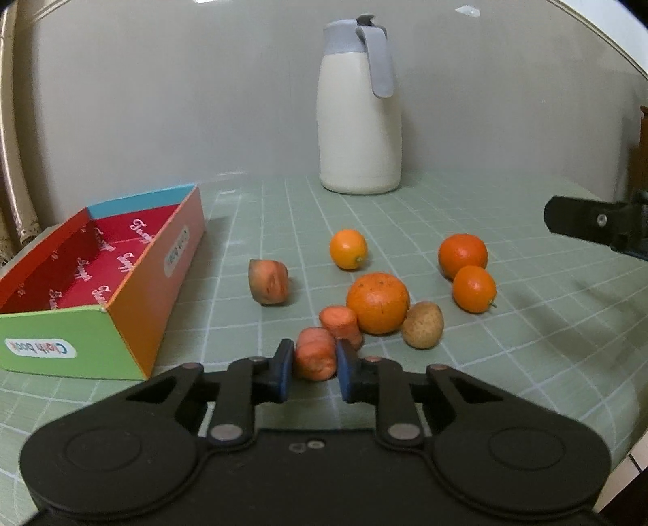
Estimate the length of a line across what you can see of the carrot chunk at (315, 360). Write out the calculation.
Actual span ≈ 2.9 cm
Edges: (314, 327), (317, 381)
Span in pixels = √((317 − 314)² + (381 − 327)²) = 54 px
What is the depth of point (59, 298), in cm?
22.1
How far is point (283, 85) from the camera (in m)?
0.453
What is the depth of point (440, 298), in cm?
21.0
